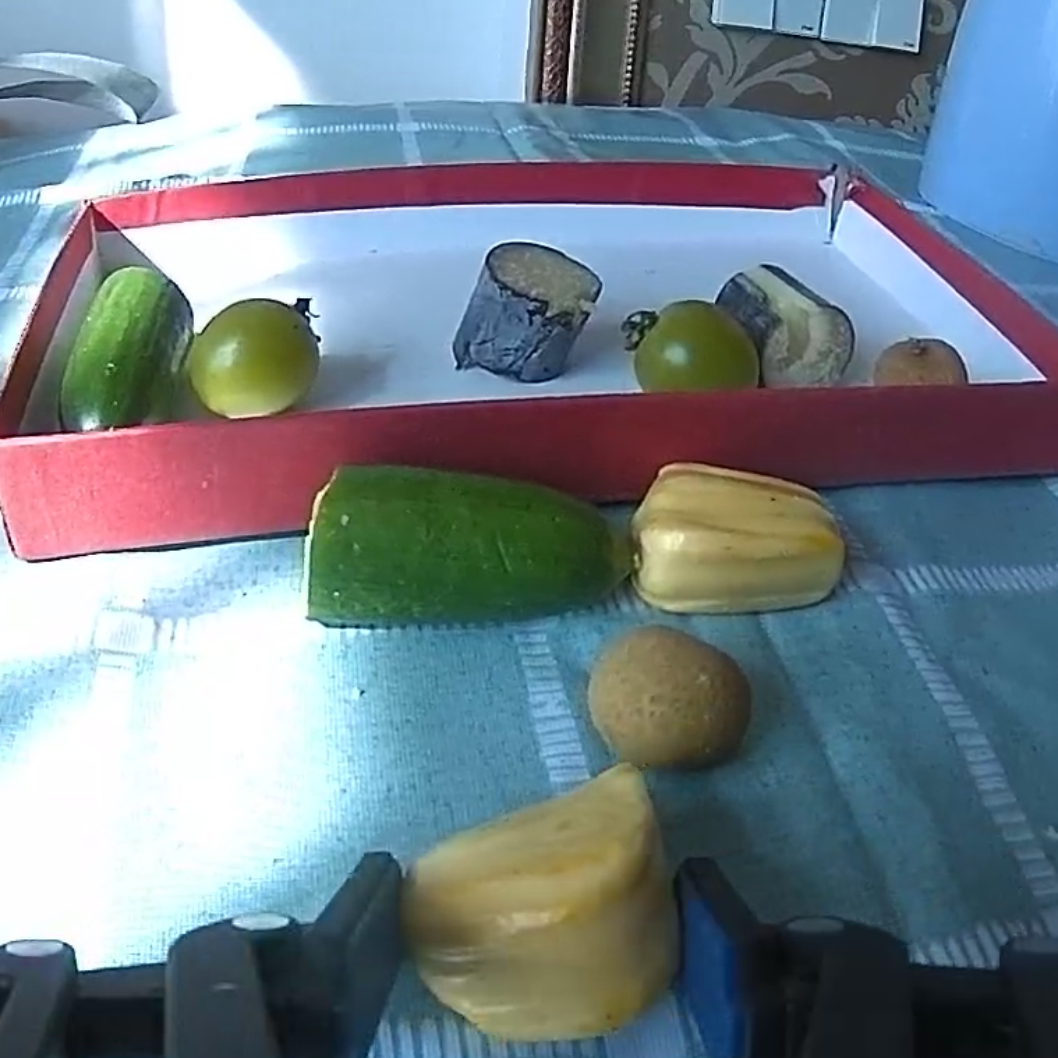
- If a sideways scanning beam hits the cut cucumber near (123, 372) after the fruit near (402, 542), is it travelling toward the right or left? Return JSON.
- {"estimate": "left"}
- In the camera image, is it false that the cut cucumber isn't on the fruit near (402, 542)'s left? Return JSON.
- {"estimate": "yes"}
